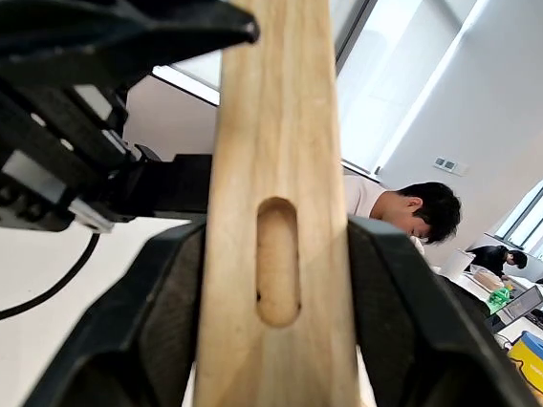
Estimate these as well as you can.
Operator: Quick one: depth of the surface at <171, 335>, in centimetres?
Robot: 6.0 centimetres
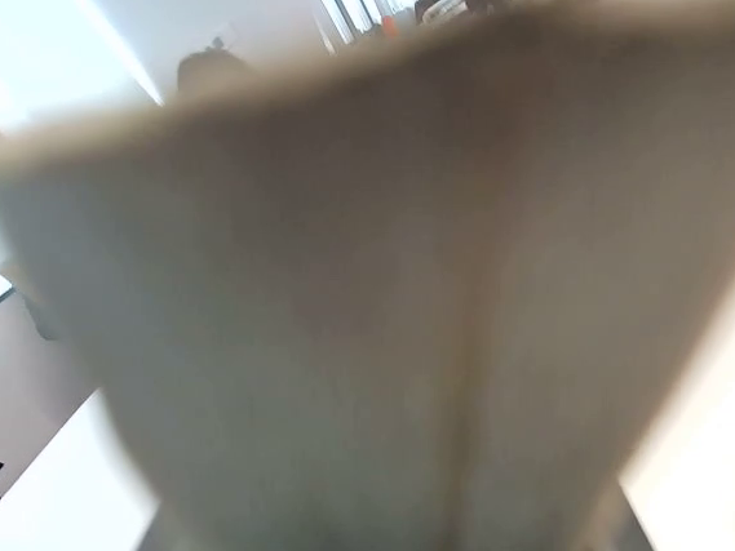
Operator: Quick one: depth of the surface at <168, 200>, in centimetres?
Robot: 8.8 centimetres
